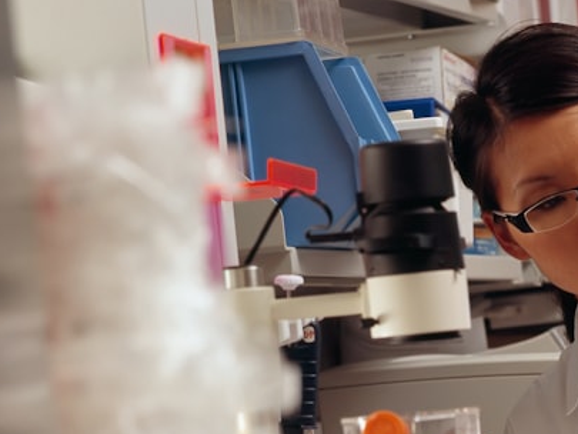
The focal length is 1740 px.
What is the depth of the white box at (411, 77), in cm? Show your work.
Opposite edges: (363, 61), (475, 75)
Physical size ~ 19.3 cm
Size in pixels = sqrt((475 - 363)**2 + (75 - 61)**2) = 113 px
Distance from the camera = focal length * physical size / size in pixels = 1740 * 19.3 / 113 = 297.2 cm
